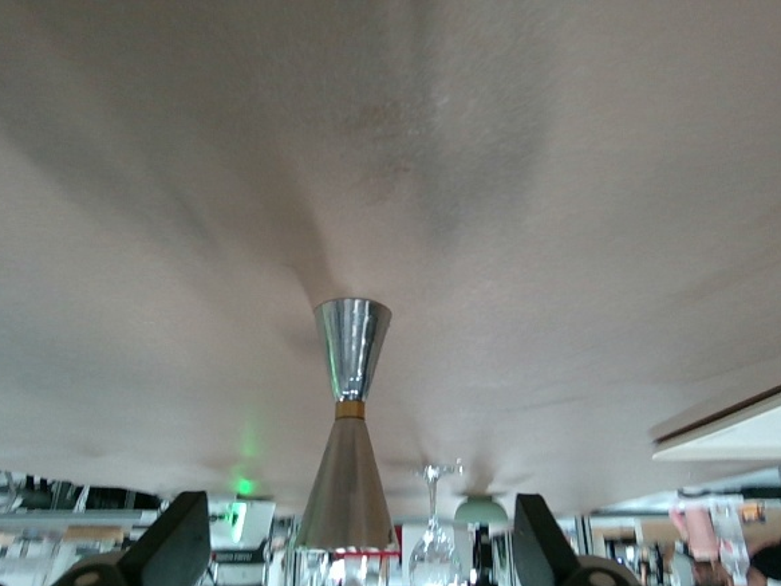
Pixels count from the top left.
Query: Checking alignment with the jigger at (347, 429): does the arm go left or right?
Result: Confirmed: left.
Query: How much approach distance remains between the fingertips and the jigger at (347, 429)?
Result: Roughly 3.3 inches ahead of the tips.
